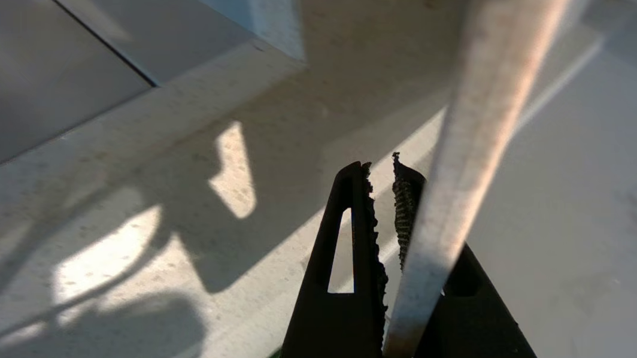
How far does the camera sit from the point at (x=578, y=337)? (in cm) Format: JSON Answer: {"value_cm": 28.4}
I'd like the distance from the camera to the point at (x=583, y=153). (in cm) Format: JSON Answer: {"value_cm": 38.9}
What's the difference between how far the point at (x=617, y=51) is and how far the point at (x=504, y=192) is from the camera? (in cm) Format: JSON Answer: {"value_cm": 11.1}
